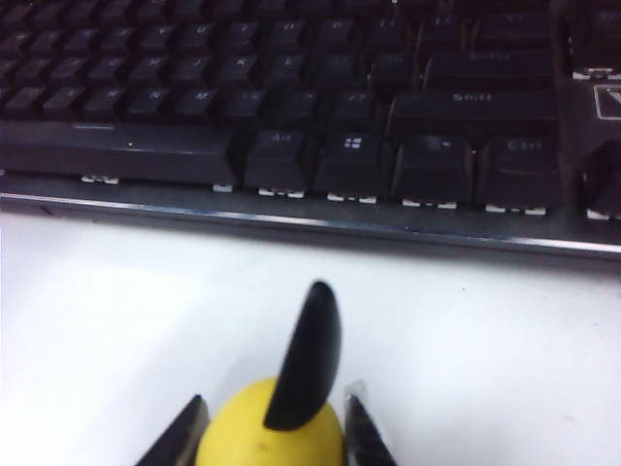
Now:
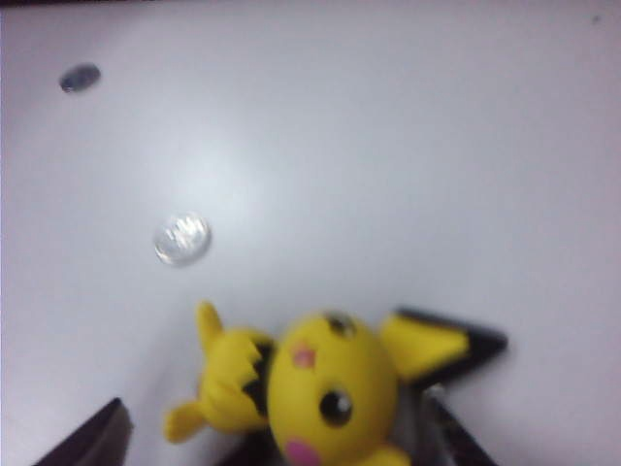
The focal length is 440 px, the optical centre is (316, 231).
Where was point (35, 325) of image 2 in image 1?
out of view
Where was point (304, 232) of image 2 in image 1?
out of view
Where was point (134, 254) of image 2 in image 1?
out of view
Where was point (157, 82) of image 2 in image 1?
[56, 403]
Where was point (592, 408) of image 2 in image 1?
out of view
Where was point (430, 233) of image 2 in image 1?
out of view
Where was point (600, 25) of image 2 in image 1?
out of view
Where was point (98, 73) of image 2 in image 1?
out of view
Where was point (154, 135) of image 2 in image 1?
out of view
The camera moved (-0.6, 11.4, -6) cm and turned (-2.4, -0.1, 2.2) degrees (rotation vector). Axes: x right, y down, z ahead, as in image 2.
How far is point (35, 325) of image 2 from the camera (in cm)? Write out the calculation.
In image 1: out of view, so can't triangulate
Estimated depth ≈ 13.7 cm
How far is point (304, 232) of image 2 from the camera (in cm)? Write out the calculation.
In image 1: out of view, so can't triangulate
Estimated depth ≈ 13.9 cm
